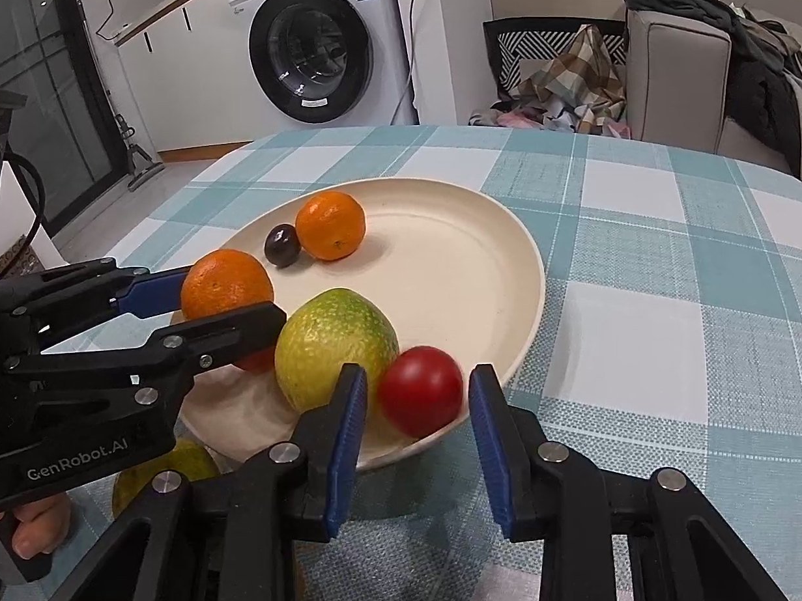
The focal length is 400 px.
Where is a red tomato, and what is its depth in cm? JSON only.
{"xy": [419, 398], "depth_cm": 11.3}
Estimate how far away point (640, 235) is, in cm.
22.2
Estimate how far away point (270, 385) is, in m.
0.177
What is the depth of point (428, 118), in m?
1.171
